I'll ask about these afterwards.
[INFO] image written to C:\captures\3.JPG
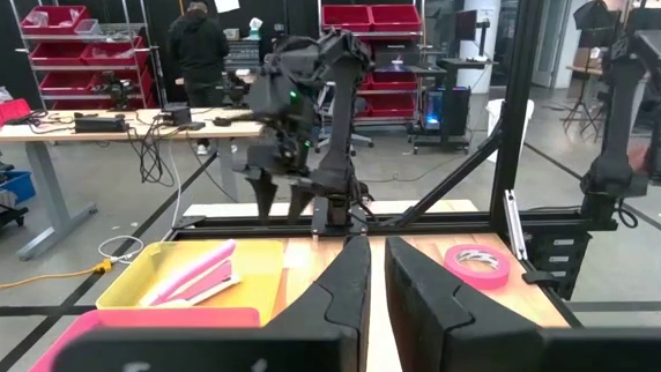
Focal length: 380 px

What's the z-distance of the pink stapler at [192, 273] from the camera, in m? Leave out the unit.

0.62

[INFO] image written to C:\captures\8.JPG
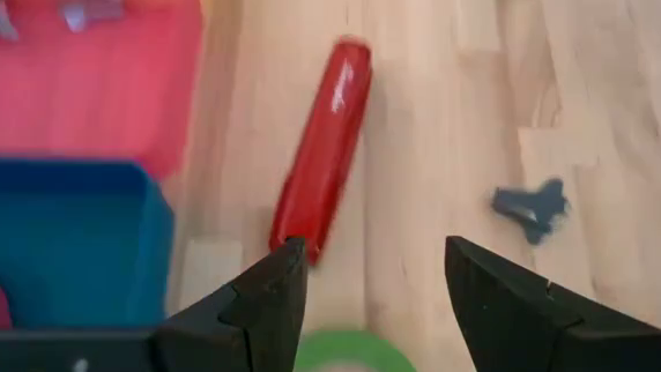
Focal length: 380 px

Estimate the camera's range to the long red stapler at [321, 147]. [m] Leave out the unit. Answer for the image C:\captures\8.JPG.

0.25

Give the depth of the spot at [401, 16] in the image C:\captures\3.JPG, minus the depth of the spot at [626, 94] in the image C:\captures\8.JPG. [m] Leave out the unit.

3.34

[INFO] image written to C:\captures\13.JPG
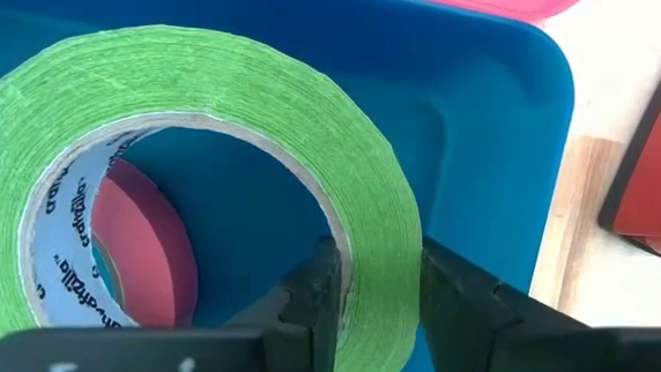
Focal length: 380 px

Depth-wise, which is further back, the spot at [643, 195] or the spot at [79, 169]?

spot at [643, 195]

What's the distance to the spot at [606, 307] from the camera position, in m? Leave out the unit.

0.17

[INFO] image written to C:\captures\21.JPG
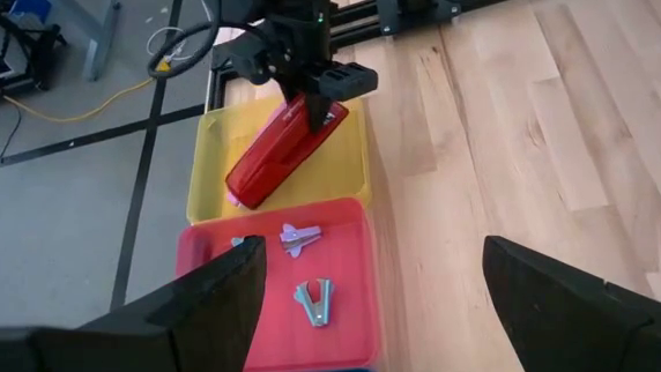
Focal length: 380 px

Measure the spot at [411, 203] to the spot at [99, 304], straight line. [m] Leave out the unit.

1.69

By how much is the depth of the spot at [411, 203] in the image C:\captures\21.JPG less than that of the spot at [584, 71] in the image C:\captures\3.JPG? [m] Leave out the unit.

4.16

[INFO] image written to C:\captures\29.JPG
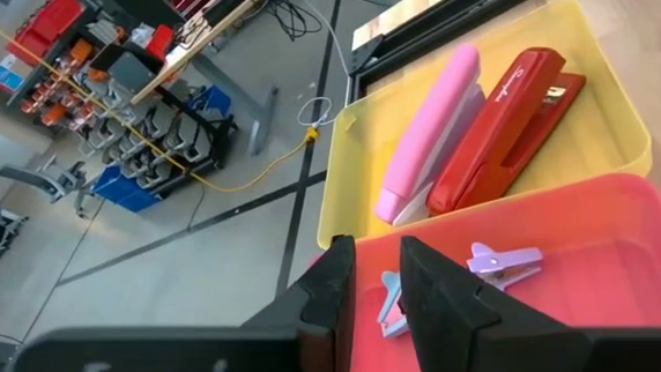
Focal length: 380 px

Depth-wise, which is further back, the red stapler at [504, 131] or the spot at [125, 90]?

spot at [125, 90]

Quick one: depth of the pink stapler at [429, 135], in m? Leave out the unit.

0.33

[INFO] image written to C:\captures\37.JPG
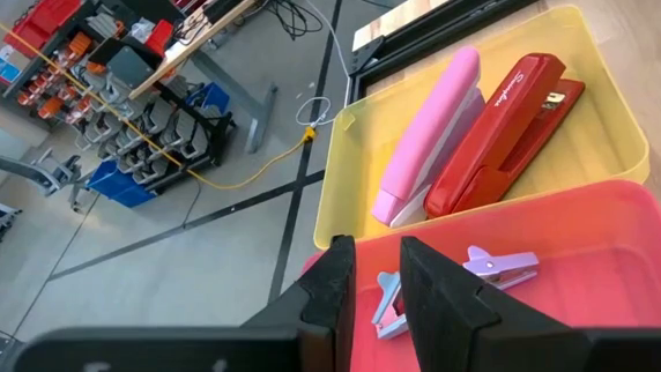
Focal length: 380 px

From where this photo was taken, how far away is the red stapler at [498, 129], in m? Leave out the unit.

0.30

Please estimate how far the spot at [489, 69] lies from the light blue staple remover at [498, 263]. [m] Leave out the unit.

0.21

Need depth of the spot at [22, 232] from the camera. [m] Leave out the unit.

5.12

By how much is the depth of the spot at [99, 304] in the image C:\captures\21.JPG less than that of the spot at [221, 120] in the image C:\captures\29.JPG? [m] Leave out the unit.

1.49

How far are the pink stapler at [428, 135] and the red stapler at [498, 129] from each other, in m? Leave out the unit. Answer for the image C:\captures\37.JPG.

0.06

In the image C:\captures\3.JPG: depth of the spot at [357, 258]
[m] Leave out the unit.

0.09

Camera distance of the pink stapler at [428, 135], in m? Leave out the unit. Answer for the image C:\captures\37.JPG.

0.33

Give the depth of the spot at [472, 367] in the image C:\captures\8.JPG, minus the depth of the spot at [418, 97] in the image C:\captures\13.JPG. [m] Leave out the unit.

0.11

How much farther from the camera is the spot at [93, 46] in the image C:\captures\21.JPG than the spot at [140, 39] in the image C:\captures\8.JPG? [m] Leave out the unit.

2.17

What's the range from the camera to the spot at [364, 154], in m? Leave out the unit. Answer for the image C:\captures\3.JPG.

3.95

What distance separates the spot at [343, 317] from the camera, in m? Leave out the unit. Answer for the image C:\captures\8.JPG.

0.27

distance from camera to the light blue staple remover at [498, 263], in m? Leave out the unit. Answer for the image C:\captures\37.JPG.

0.26

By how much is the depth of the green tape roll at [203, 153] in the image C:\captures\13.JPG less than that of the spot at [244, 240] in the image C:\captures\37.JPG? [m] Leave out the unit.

1.98

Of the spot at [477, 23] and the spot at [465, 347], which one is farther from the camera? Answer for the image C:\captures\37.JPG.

spot at [477, 23]

